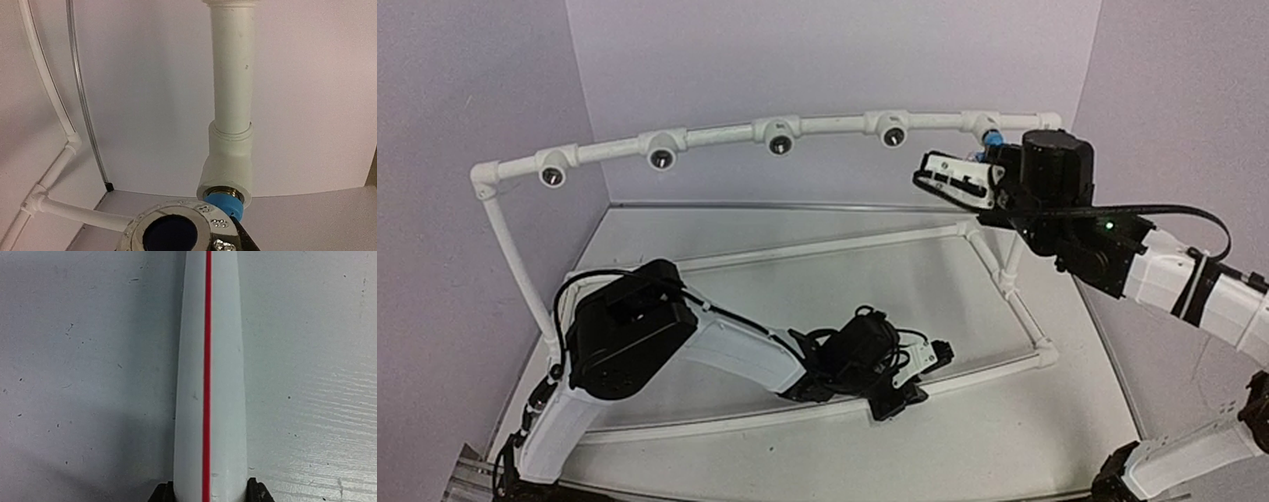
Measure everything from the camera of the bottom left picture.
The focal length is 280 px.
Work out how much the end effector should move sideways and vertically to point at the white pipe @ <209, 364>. left: 0.2 centimetres, then up: 3.5 centimetres
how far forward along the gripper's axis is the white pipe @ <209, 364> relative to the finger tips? approx. 3.5 centimetres
